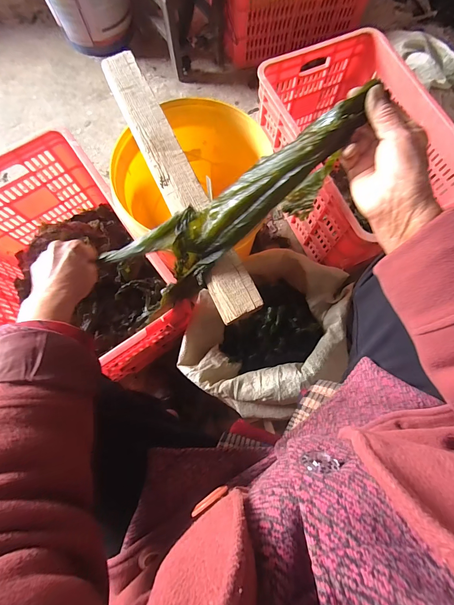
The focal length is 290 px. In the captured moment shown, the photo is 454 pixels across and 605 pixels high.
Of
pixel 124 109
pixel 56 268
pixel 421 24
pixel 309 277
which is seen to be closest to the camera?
pixel 56 268

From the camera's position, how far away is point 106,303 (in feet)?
2.47

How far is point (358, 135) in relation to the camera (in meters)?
0.30

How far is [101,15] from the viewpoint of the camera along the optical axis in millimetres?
982

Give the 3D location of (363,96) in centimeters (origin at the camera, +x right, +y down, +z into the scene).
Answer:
(13.4, -20.2, 27.0)

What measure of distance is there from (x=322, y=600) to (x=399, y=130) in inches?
13.48

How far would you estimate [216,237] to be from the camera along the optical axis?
0.39 metres

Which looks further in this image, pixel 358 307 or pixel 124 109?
pixel 124 109

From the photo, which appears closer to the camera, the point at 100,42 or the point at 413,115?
the point at 413,115

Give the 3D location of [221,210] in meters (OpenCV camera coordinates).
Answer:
(-0.006, -0.120, 0.369)

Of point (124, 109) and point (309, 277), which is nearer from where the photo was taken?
point (124, 109)

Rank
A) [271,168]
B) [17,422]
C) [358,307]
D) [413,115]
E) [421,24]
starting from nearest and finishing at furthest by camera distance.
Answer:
[17,422] → [271,168] → [358,307] → [413,115] → [421,24]

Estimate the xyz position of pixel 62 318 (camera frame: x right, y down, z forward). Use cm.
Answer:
(-19.3, 1.8, 34.7)

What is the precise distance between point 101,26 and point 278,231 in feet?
3.24

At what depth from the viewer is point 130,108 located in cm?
49.7

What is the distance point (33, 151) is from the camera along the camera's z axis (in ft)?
2.13

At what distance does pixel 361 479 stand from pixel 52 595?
203 mm

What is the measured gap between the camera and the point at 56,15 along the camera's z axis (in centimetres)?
100.6

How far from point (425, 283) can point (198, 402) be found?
62.8 cm

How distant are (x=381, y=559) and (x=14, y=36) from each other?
5.909 feet

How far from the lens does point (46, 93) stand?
1.07 m

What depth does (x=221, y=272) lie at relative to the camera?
16.92 inches

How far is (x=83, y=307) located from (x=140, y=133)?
1.440ft
